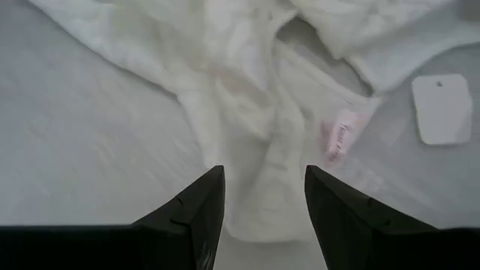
Prompt: If paper is unrolled rightward across the image from beyond both, which of the white tag @ (440, 109) or the pink label @ (339, 140) vanishes under it second?
a: the pink label b: the white tag
Response: b

Prompt: Which side of the white tag @ (440, 109), right or left from the camera's view, is farther from the pink label @ (339, 140) for a hand to reach in?
a: left b: right
Response: b

